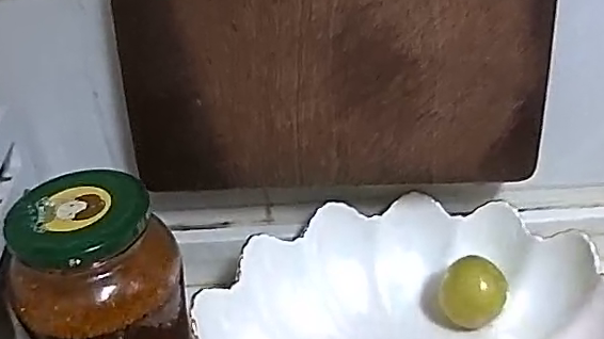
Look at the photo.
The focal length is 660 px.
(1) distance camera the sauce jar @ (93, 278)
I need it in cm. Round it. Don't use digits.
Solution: thirty-two centimetres
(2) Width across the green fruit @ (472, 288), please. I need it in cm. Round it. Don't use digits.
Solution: five centimetres
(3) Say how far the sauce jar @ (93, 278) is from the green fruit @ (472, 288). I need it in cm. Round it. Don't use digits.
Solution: twenty-four centimetres
